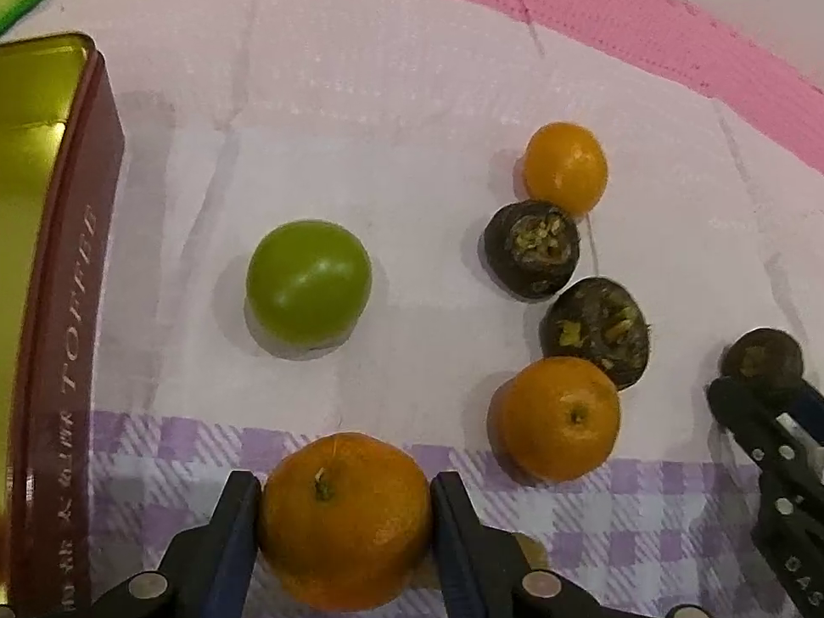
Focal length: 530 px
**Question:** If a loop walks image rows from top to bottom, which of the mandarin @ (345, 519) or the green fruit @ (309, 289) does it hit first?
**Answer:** the green fruit

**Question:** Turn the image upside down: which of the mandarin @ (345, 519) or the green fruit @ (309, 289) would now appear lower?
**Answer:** the green fruit

